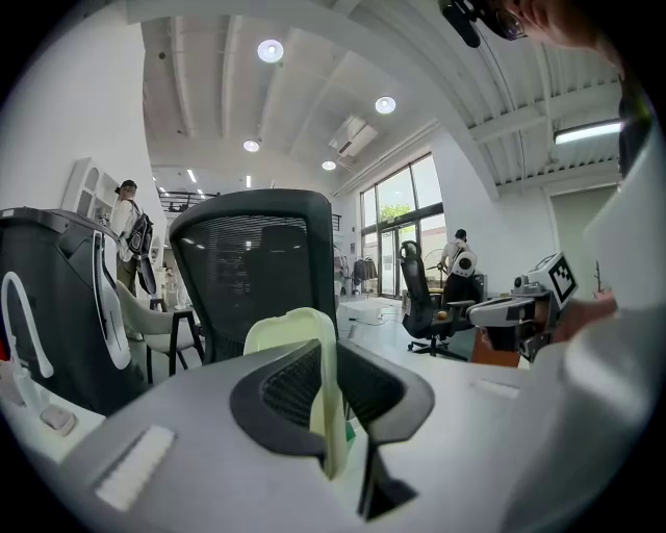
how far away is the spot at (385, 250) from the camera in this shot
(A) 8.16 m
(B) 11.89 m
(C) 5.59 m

(C)

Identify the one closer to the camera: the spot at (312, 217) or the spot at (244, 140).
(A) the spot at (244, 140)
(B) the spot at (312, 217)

(B)

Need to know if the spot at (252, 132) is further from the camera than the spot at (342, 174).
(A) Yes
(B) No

(B)

